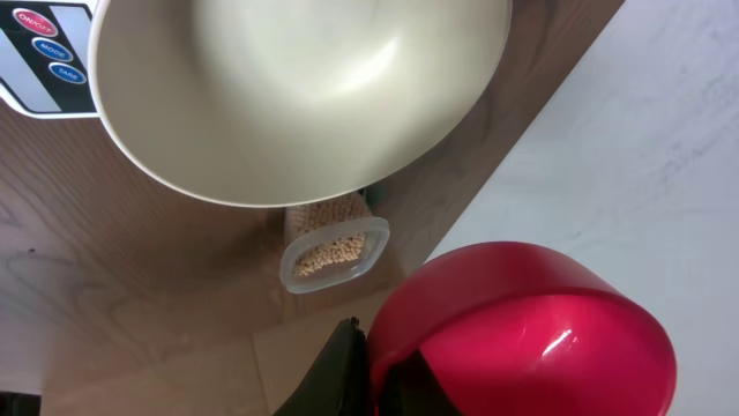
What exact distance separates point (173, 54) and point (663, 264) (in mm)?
435

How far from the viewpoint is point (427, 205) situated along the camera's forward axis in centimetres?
57.6

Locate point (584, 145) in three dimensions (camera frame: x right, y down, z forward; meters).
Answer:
(0.232, -0.069, 0.409)

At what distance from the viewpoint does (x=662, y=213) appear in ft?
1.144

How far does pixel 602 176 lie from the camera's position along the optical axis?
399 millimetres

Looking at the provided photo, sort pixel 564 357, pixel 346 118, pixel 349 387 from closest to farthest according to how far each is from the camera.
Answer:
pixel 349 387, pixel 564 357, pixel 346 118

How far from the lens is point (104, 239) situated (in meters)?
0.371

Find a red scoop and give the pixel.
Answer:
[521, 335]

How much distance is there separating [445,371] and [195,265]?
445mm

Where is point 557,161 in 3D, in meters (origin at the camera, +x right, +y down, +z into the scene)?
(0.221, -0.056, 0.449)

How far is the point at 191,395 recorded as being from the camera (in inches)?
28.25

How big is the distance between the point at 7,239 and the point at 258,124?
281mm

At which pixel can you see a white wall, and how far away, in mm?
(647, 138), 345 mm

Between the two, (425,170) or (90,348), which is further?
(90,348)

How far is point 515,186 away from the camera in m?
0.527

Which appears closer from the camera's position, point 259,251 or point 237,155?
point 237,155

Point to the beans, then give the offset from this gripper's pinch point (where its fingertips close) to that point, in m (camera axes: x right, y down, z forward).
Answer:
[329,254], offset (-0.053, 0.024, 0.370)

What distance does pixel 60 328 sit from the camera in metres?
0.513

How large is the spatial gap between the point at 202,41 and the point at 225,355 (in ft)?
2.390

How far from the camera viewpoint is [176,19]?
165 mm
